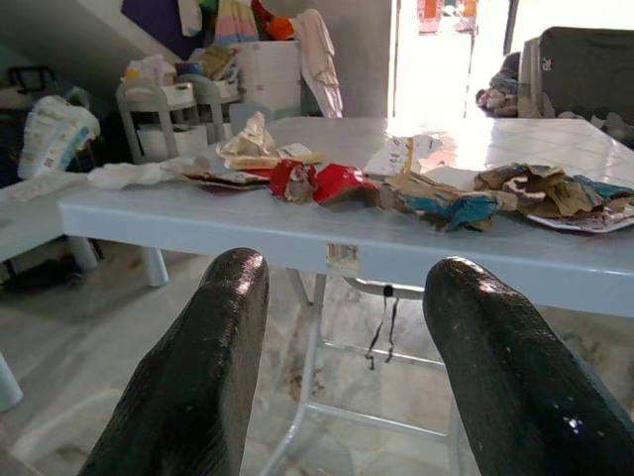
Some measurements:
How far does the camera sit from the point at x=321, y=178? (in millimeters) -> 452 mm.
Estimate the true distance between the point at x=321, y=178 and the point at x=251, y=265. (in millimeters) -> 368 mm.
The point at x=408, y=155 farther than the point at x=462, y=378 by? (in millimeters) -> 421 mm.
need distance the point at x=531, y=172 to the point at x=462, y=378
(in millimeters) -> 362 mm.
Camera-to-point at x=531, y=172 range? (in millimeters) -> 385 mm.
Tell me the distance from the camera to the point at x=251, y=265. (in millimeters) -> 92 mm.
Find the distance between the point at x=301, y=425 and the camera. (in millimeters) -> 1019 mm.
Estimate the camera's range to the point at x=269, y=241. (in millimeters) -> 397 mm.
